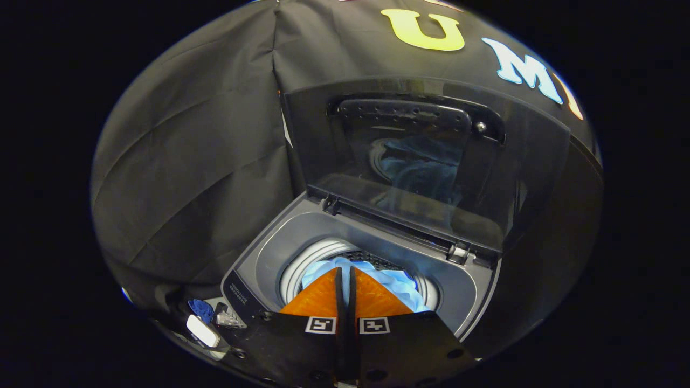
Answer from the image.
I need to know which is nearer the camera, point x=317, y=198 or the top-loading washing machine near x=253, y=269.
The top-loading washing machine near x=253, y=269
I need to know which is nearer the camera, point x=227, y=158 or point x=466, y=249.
Point x=466, y=249
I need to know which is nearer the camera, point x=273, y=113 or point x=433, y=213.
Point x=433, y=213
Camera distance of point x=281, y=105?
Approx. 558 mm
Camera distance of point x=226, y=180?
Approx. 532 mm
